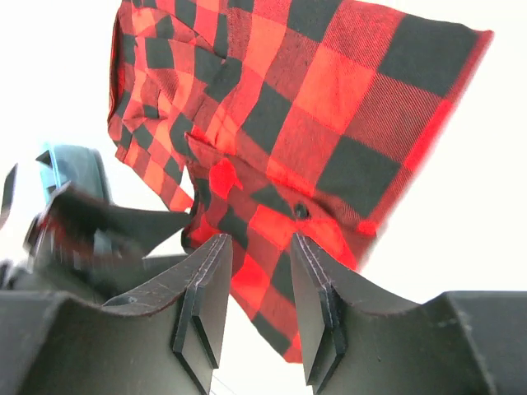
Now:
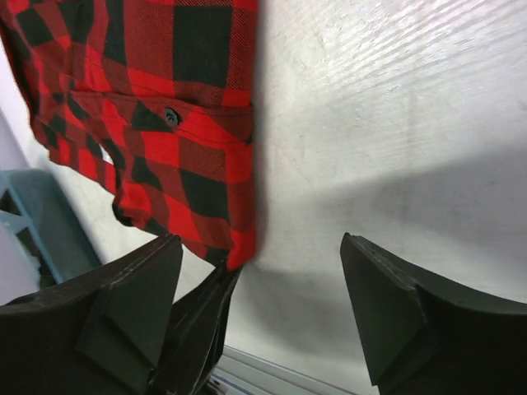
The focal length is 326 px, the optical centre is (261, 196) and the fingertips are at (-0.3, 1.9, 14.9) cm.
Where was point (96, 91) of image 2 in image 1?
[218, 149]
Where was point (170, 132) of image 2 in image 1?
[292, 221]
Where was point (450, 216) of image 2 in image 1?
out of view
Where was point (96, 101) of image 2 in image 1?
[214, 156]
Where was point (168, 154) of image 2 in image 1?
[278, 234]
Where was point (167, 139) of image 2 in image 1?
[285, 224]
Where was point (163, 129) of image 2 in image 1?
[285, 214]
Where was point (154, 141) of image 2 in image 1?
[268, 218]
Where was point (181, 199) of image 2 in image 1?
[266, 270]
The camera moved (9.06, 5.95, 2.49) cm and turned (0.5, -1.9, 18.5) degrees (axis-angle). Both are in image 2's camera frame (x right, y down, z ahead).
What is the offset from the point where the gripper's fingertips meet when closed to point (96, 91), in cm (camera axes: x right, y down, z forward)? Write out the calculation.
Match in image 1: (218, 149)
Lens distortion: small
With the camera's turn undone = (218, 149) rotated by (-0.5, 1.9, -18.5) degrees = (217, 166)
Shift in x = 217 − 96 = 121 px
Pixels from centre = 217 − 261 = -44 px
Depth = (focal length × move right − pixels from centre × move ahead) ÷ shift = (326 × 9.06 − (-44) × 2.49) ÷ 121 = (2953.56 − (-109.56)) ÷ 121 = 3063.12 ÷ 121 = 25.3 cm
Right of the camera ≈ -13.0 cm
Down from the camera ≈ -8.2 cm
From the fingertips = (right, down, depth) − fingertips = (-13.0, -8.2, 25.3) − (-0.3, 1.9, 14.9) = (-12.7, -10.1, 10.4) cm
Would the fingertips close on that exact spot? no
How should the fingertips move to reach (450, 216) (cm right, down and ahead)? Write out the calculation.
Match in image 1: out of view, so can't triangulate
Depth ≈ 13.7 cm
Right of the camera ≈ 8.1 cm
Down from the camera ≈ 0.8 cm
From the fingertips = (right, down, depth) − fingertips = (8.1, 0.8, 13.7) − (-0.3, 1.9, 14.9) = (8.4, -1.1, -1.2) cm
Would the fingertips close on that exact spot? no
